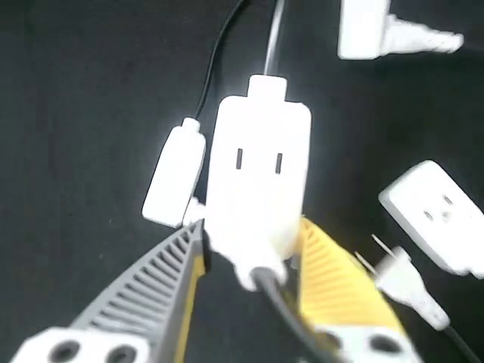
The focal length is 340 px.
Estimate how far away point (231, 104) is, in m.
0.122
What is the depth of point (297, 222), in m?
0.120
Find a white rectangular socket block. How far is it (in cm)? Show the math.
Location: (426, 202)
Edge pixels: (419, 246), (471, 200)
Size in the image = √((471 - 419)² + (246 - 200)²) = 69 px
True size ≈ 3.3 cm
Depth = focal length · true size / size in the image = 340 · 3.3 / 69 = 16.3 cm
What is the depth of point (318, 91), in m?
0.198
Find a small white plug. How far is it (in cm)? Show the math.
Location: (397, 277)
Edge pixels: (389, 295), (419, 274)
Size in the image = √((419 - 389)² + (295 - 274)²) = 37 px
True size ≈ 1.8 cm
Depth = focal length · true size / size in the image = 340 · 1.8 / 37 = 16.5 cm
